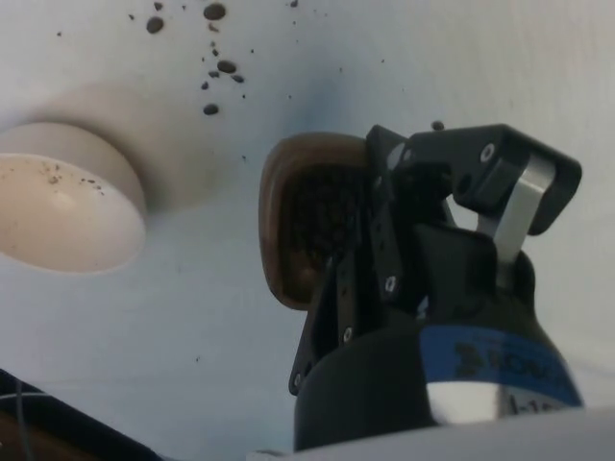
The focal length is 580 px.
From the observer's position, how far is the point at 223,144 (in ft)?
1.286

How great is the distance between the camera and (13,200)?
40.8 centimetres

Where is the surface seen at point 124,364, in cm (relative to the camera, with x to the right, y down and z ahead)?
(-20.7, 13.9, 66.1)

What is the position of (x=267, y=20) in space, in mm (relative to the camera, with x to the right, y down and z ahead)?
(-23, -120, 320)

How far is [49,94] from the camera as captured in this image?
14.29 inches

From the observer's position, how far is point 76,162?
1.093ft

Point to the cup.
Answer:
(307, 220)

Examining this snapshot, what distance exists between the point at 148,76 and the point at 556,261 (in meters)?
0.350

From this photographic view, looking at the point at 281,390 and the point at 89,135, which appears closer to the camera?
the point at 89,135

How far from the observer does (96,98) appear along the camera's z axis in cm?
36.4

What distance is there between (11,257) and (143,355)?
266mm

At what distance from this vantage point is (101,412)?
30.56 inches

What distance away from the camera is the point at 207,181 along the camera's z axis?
42.1cm

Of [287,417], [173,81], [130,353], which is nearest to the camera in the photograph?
[173,81]

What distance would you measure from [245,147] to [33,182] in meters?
0.154

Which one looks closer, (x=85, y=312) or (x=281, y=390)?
(x=85, y=312)

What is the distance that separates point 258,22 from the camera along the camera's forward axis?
12.63 inches

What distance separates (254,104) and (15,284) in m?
0.312
